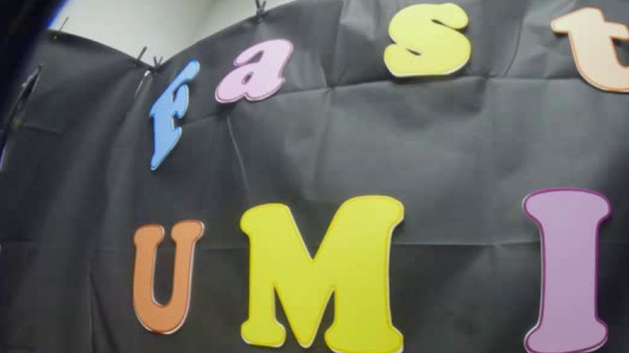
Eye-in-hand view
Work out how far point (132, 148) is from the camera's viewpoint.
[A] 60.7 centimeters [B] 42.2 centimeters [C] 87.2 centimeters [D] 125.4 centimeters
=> D
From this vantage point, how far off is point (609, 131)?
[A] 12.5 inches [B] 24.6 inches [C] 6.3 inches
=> B
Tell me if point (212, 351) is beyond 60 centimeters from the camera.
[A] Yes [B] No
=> A
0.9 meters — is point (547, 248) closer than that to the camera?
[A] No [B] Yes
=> B
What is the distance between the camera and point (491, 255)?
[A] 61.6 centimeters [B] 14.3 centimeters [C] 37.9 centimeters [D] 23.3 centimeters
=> A
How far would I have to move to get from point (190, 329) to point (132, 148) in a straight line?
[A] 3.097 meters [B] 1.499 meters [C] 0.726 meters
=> C
